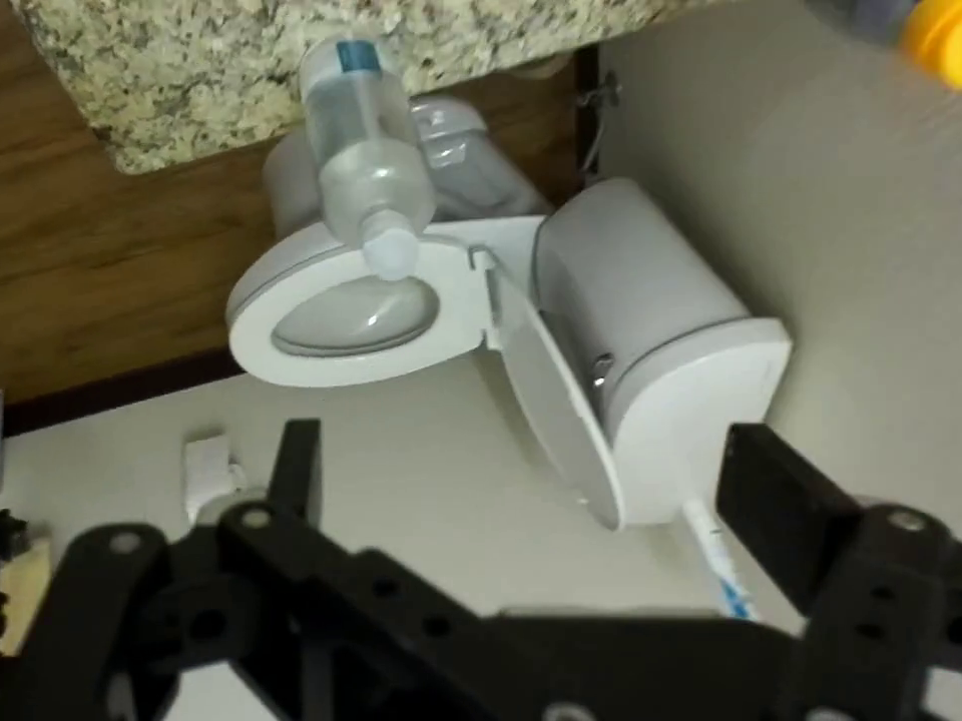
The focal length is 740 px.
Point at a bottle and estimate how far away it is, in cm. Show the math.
Location: (369, 158)
Edges: (318, 168), (420, 148)
Size in the image = sqrt((420 - 318)^2 + (168 - 148)^2) = 104 px
Real size: about 5.1 cm
Depth = focal length * real size / size in the image = 740 * 5.1 / 104 = 36.3 cm
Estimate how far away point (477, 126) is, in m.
1.350
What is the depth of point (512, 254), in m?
1.229
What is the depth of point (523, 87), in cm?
136.5
